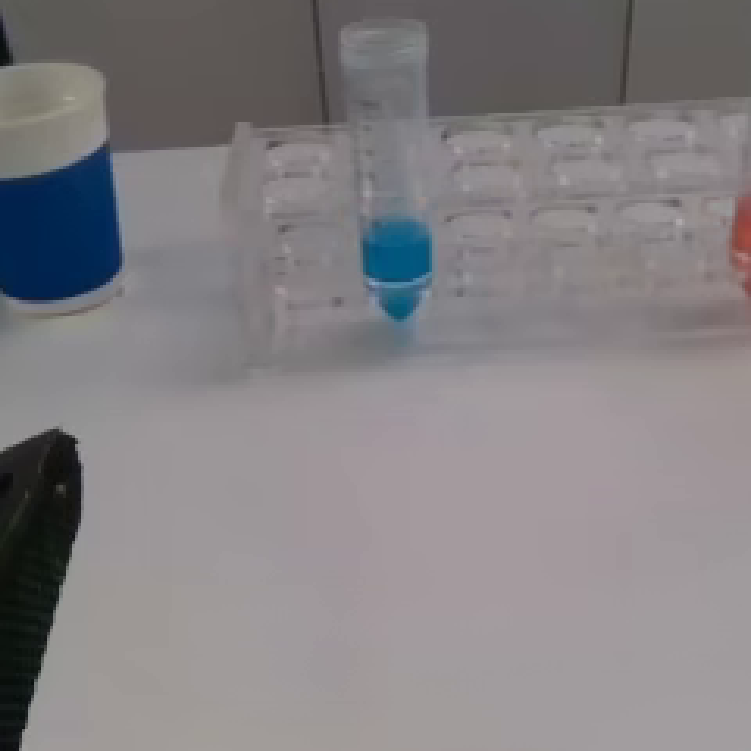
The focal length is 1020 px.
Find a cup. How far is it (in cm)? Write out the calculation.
Pixel: (45, 145)
Edges: (8, 68), (31, 311)
Apparent size = √((31 - 8)² + (311 - 68)²) = 244 px
Physical size ≈ 10.6 cm
Distance = focal length × physical size / apparent size = 1020 × 10.6 / 244 = 44.3 cm
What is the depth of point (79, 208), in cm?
43.1
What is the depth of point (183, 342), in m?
0.44
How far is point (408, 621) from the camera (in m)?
0.31
